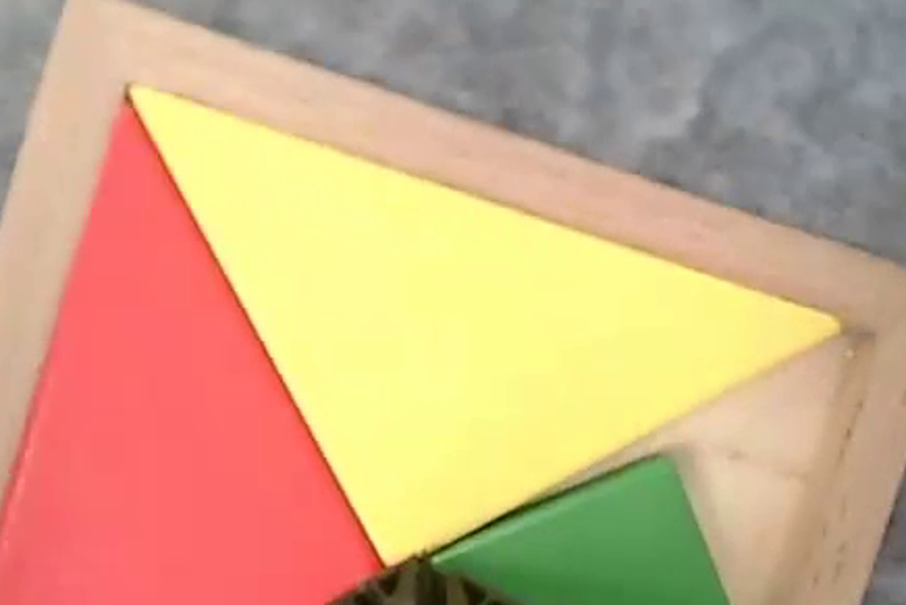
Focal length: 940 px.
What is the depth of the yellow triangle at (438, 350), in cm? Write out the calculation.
True size ~ 4.8 cm
Edge pixels: (374, 544), (488, 202)
Apparent size = sqrt((488 - 374)**2 + (544 - 202)**2) = 360 px
Depth = focal length * true size / apparent size = 940 * 4.8 / 360 = 12.5 cm
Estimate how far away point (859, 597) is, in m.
0.133
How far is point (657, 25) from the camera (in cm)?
13.0
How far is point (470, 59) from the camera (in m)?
0.128
